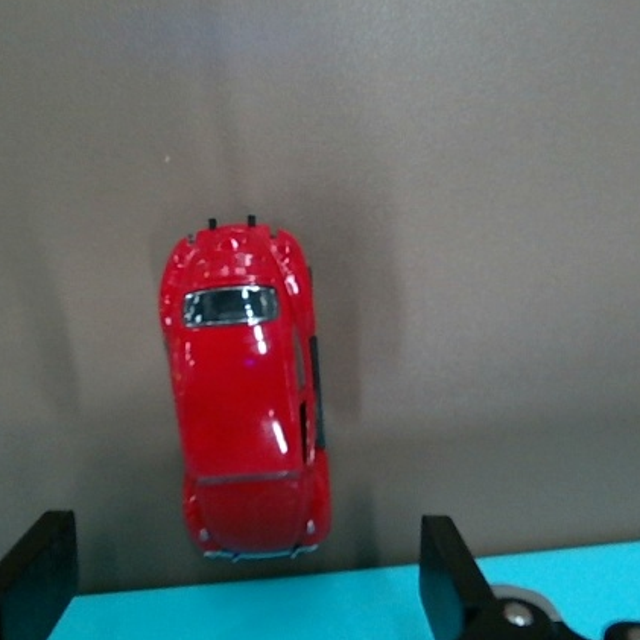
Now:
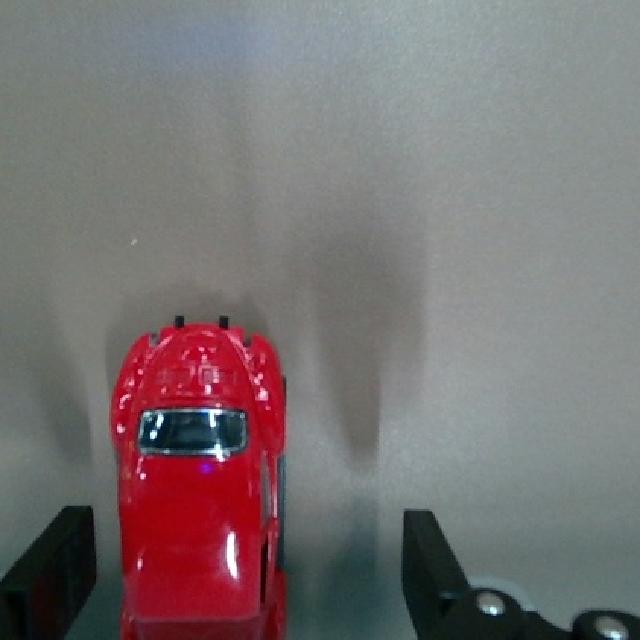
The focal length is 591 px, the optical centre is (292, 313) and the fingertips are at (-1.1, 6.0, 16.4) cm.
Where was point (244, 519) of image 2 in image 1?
[281, 378]
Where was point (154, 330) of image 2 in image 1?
[191, 233]
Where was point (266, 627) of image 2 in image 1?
[313, 495]
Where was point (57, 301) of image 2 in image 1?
[103, 216]
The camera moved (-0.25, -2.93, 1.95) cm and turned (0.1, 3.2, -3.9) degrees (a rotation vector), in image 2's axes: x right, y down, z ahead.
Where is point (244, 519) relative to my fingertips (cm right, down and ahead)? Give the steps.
Match in image 1: (281, 378)
Lens distortion: small
Without the rotation = (281, 378) rotated by (-0.1, -3.2, 3.9) degrees = (243, 377)
Shift in y = 377 - 519 = -142 px
Pixels from centre = 377 - 313 = 64 px
Depth = (focal length * move down - pixels from centre * move ahead) / shift = (591 * (-2.93) - 64 * 1.95) / (-142) = (-1731.63 - 124.8) / (-142) = -1856.43 / (-142) = 13.1 cm
Right of the camera = (x - centre x) * depth / focal length = (244 - 292) * 13.1 / 591 = -1.1 cm
Down from the camera = (y - centre y) * depth / focal length = (519 - 313) * 13.1 / 591 = 4.6 cm
Offset = (right, down, depth) - fingertips = (-1.1, 4.6, 13.1) - (-1.1, 6.0, 16.4) = (0.0, -1.4, -3.3) cm
Between the fingers? maybe
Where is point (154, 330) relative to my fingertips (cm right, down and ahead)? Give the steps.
Match in image 1: (191, 233)
Lens distortion: small
Without the rotation = (191, 233) rotated by (-0.1, -3.2, 3.9) degrees = (162, 225)
Shift in y = 225 - 330 = -105 px
Pixels from centre = 225 - 313 = -88 px
Depth = (focal length * move down - pixels from centre * move ahead) / shift = (591 * (-2.93) - (-88) * 1.95) / (-105) = (-1731.63 - (-171.6)) / (-105) = -1560.03 / (-105) = 14.9 cm
Right of the camera = (x - centre x) * depth / focal length = (154 - 292) * 14.9 / 591 = -3.5 cm
Down from the camera = (y - centre y) * depth / focal length = (330 - 313) * 14.9 / 591 = 0.4 cm
Offset = (right, down, depth) - fingertips = (-3.5, 0.4, 14.9) - (-1.1, 6.0, 16.4) = (-2.4, -5.6, -1.5) cm
Between the fingers? no
